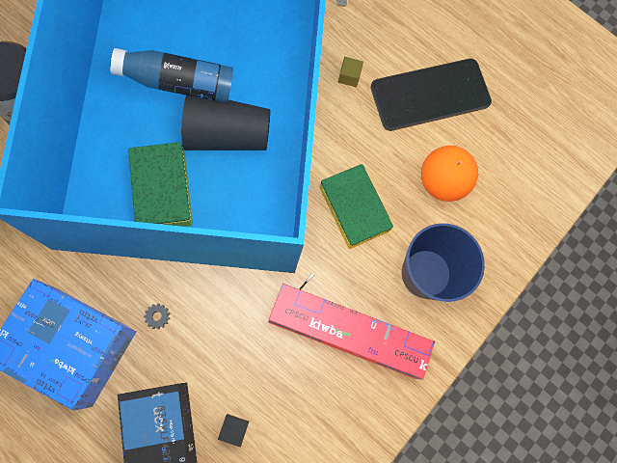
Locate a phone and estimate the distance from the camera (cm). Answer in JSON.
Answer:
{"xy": [430, 94], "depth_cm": 80.9}

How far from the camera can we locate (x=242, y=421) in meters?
0.674

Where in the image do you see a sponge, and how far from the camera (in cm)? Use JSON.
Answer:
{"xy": [160, 184], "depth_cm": 71.9}

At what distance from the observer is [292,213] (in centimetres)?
76.0

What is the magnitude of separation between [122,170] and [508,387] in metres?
1.089

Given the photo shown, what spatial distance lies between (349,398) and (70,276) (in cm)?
36.9

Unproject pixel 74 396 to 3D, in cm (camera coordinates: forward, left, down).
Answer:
(62.2, 24.5, 17.3)

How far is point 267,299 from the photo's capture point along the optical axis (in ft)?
2.411

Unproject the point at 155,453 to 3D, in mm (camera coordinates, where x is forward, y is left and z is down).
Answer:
(610, 157, 228)

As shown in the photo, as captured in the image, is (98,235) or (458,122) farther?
(458,122)

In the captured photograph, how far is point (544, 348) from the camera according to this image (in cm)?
146.4

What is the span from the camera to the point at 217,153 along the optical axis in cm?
77.1

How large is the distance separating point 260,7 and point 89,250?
0.404 metres

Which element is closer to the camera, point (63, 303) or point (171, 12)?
point (63, 303)

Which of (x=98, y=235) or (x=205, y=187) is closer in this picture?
(x=98, y=235)

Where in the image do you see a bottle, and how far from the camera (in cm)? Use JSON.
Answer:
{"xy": [174, 73], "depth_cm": 67.8}

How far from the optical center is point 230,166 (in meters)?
0.768

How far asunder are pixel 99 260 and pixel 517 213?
0.539 metres

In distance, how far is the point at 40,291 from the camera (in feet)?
2.112

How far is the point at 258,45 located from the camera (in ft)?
2.663

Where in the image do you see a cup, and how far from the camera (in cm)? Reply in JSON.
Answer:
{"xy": [224, 125], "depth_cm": 71.2}
